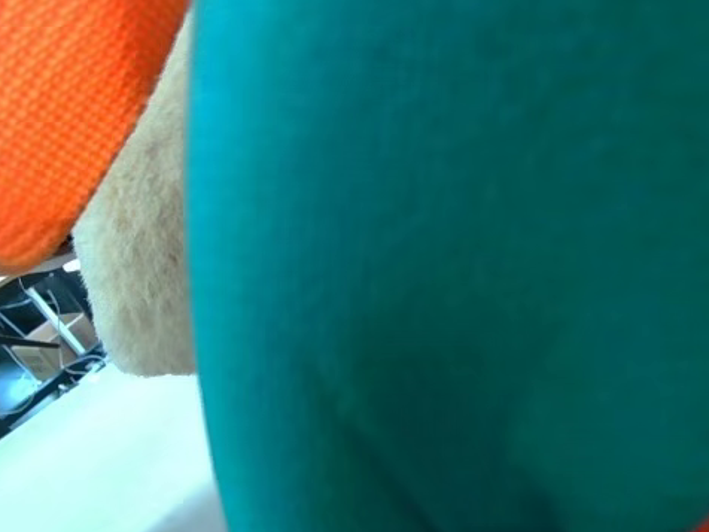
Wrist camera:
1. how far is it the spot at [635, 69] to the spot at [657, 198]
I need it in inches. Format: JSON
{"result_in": 0.4}
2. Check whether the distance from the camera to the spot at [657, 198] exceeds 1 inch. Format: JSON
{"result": true}
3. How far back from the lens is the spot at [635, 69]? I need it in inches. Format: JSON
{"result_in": 1.8}
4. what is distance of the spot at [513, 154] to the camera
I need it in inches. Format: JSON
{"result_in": 1.9}
